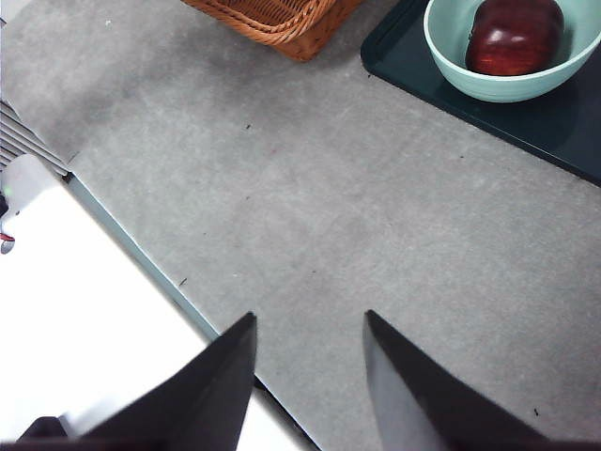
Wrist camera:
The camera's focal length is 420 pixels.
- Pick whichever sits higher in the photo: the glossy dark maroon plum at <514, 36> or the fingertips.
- The glossy dark maroon plum at <514, 36> is higher in the photo.
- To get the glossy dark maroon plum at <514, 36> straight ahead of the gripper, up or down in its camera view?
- Should be up.
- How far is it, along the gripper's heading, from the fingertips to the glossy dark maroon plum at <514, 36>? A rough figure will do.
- 8 in or so.
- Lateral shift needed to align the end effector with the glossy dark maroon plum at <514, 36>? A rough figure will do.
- 6 in right to line up with the glossy dark maroon plum at <514, 36>.
